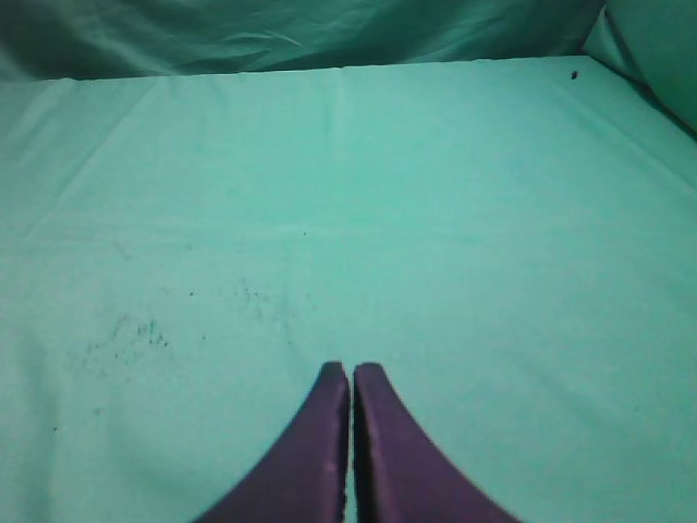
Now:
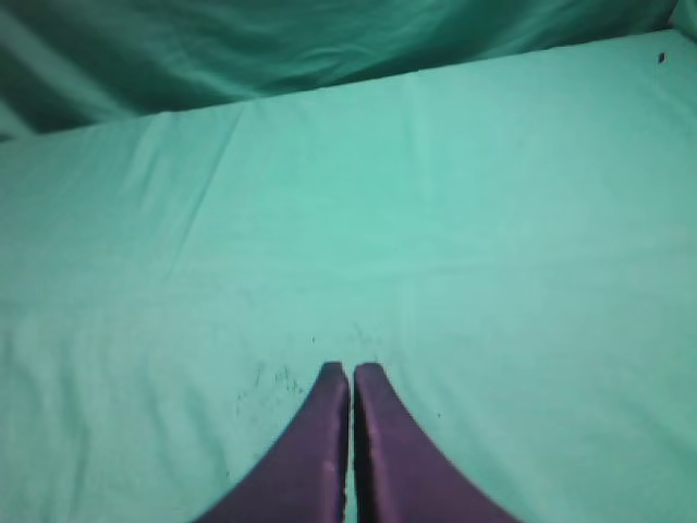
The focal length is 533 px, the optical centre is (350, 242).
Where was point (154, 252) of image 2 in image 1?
[20, 202]
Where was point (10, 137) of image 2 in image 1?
out of view
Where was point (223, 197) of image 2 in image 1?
[115, 157]
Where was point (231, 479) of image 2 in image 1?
[58, 436]
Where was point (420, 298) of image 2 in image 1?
[318, 259]
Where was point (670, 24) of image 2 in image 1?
[583, 51]
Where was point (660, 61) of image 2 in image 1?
[573, 78]
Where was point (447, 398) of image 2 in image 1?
[333, 355]
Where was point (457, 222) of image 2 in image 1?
[367, 194]
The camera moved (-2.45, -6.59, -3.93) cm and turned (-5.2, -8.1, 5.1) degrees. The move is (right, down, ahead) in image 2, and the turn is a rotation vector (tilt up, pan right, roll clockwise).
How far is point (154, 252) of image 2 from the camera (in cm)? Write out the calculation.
Same point in image 1: (20, 202)
Lens distortion: small
Without the rotation = (20, 202) rotated by (5.2, 8.1, -5.1) degrees = (110, 182)
Shift in y = 182 - 252 = -70 px
Pixels from centre = 182 - 242 = -60 px
Depth = (focal length · move down - pixels from centre · move ahead) / shift = (533 · (-6.59) - (-60) · (-3.93)) / (-70) = (-3512.47 - 235.8) / (-70) = -3748.27 / (-70) = 53.5 cm
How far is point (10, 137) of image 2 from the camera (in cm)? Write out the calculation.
Same point in image 1: out of view, so can't triangulate
Estimated depth ≈ 85.9 cm
